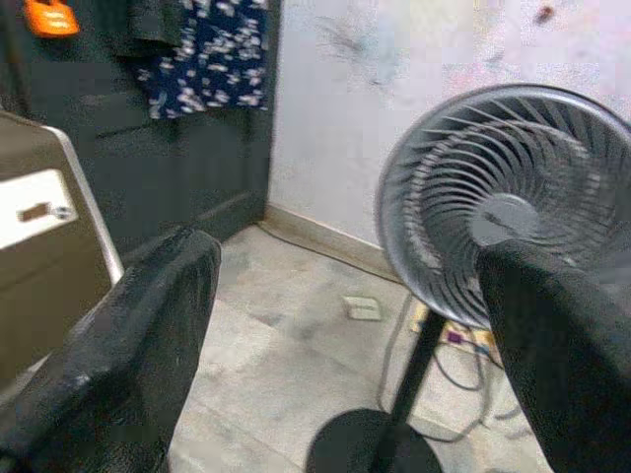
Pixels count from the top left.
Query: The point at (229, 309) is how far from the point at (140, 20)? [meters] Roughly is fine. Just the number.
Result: 0.74
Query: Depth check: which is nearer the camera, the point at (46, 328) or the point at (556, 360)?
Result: point at (556, 360)
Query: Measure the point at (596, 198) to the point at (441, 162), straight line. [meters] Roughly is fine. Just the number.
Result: 0.15
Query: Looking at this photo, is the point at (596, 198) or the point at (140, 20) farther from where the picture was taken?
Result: point at (140, 20)
